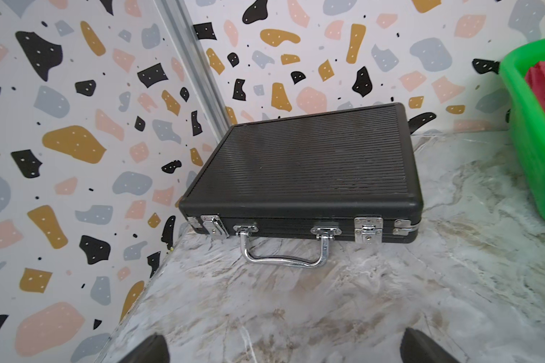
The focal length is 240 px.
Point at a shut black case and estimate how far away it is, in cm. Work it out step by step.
Pixel: (311, 162)
Edges: (179, 209), (418, 175)
Size in the image = sqrt((418 - 179)**2 + (209 - 175)**2) = 241 px
Real size ~ 28.9 cm
Depth = focal length * real size / size in the image = 240 * 28.9 / 241 = 28.8 cm
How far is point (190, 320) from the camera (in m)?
0.276
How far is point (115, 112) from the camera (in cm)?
34.3
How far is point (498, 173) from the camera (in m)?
0.309
